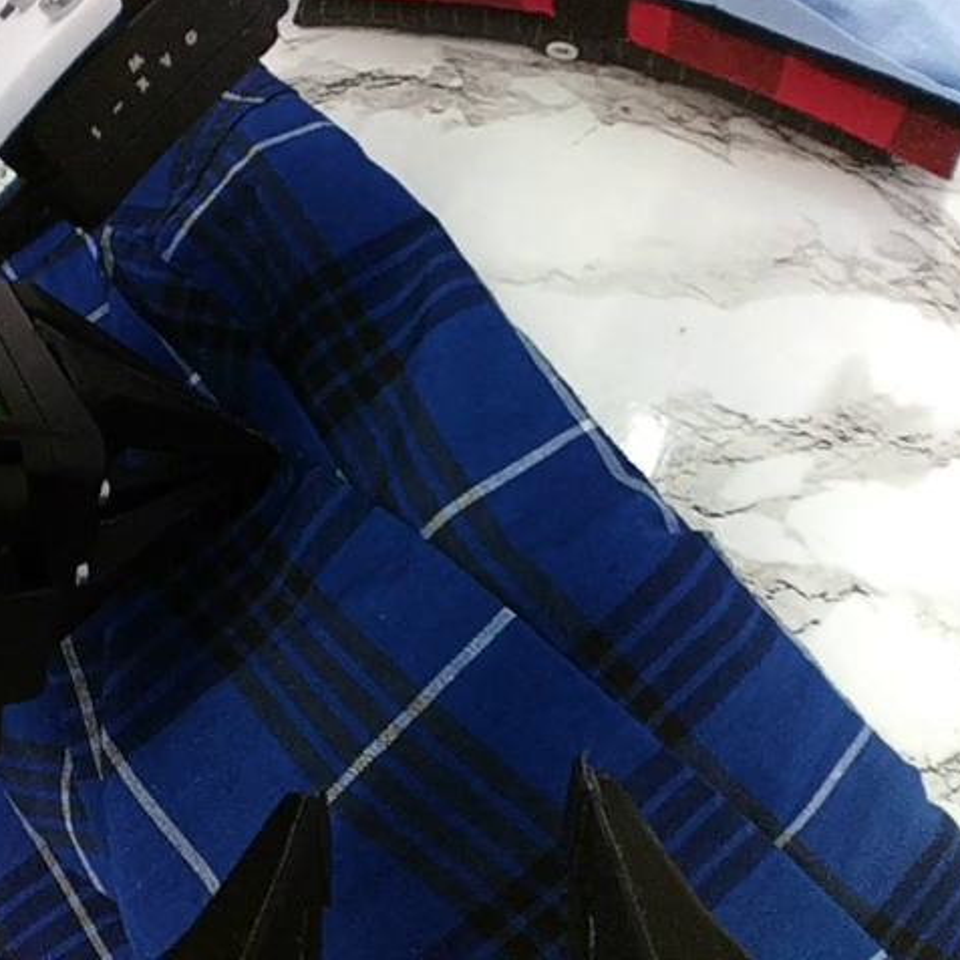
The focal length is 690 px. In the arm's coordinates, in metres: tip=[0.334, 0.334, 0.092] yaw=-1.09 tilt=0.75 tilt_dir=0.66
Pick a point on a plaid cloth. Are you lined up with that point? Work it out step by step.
Plaid cloth: pixel (459, 602)
Spot straight below the gripper: (465, 773)
Offset right in the picture: about -0.001 m
Offset up in the picture: about 0.038 m
Picture right, in the arm's axes = (cos(yaw), sin(yaw)) = (cos(-1.09), sin(-1.09)) = (0.462, -0.887)
Picture up, in the arm's axes = (-sin(yaw), cos(yaw)) = (0.887, 0.462)
Move = offset right * picture right + offset up * picture up = -0.001 * (0.462, -0.887) + 0.038 * (0.887, 0.462) = (0.033, 0.018) m
Target = tip + move = (0.334, 0.334) + (0.033, 0.018) = (0.367, 0.352) m
Distance to move = sqrt(0.033^2 + 0.018^2) = 0.038 m
Lined up (within 0.02 m)? 0.038 >= 0.02, so no
